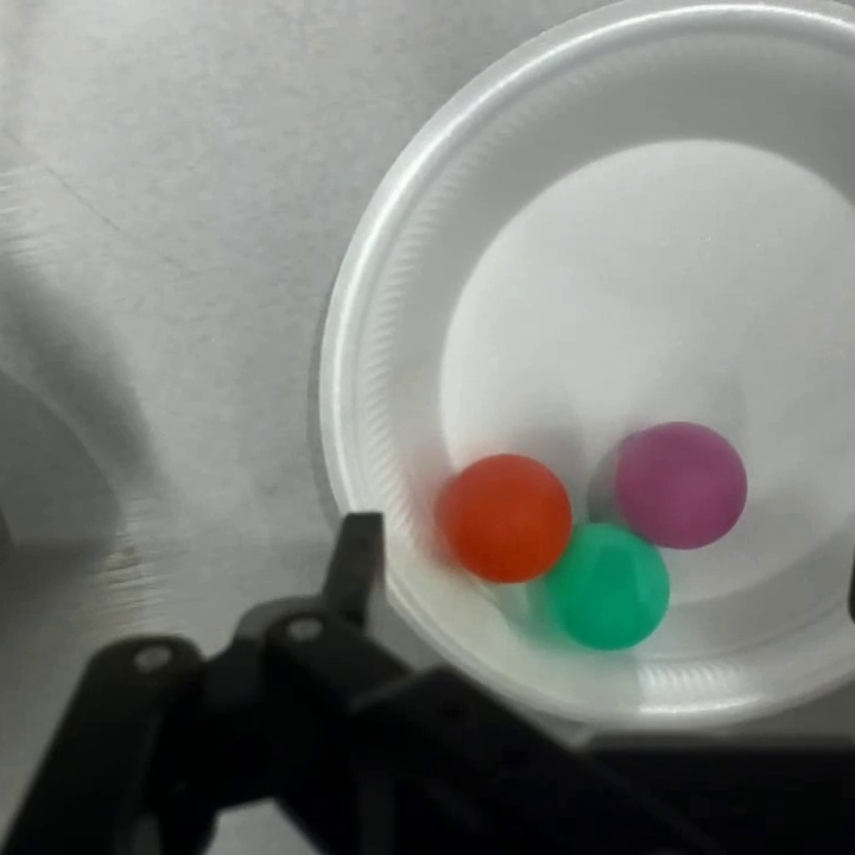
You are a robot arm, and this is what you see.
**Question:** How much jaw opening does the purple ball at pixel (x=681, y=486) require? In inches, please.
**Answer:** 1.5

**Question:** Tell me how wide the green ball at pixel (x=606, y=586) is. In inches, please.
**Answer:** 1.4

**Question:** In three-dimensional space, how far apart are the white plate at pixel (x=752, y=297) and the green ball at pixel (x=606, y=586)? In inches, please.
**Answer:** 4.0

